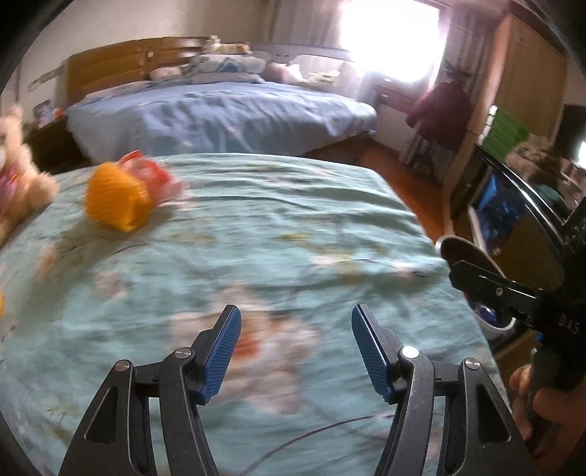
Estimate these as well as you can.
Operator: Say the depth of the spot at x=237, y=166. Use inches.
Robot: roughly 12.6 inches
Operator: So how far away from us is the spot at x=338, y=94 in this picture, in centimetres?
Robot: roughly 153.0 centimetres
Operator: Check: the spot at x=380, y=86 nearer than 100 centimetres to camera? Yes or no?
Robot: no
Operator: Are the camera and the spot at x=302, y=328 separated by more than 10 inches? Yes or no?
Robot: no
